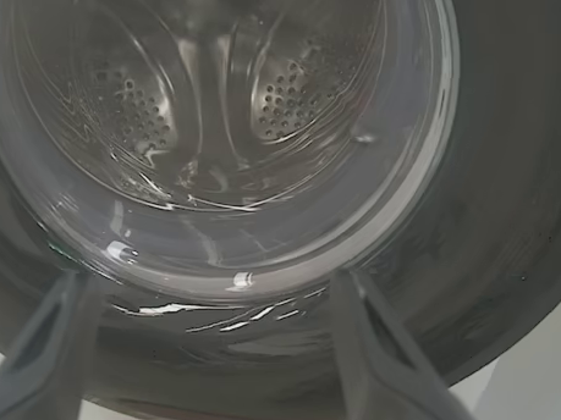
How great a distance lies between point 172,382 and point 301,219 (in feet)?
0.521

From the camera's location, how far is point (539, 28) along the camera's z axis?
34.3 cm

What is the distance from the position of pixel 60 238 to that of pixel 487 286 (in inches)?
11.84

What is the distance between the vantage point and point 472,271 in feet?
1.325

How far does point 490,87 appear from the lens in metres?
0.371

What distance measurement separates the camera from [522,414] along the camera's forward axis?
85.6 centimetres

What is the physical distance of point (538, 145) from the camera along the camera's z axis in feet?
1.201

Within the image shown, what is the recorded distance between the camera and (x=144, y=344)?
45.4 cm

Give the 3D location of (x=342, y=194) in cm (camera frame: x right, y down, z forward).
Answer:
(4.4, -1.1, 44.7)

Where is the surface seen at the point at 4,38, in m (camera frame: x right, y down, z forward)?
(-0.185, -0.115, 0.377)

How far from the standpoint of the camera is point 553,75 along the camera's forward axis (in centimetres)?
34.8

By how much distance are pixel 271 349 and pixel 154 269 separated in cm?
10.8

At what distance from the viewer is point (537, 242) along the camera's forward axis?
37.8 cm

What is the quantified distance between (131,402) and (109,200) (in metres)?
0.156
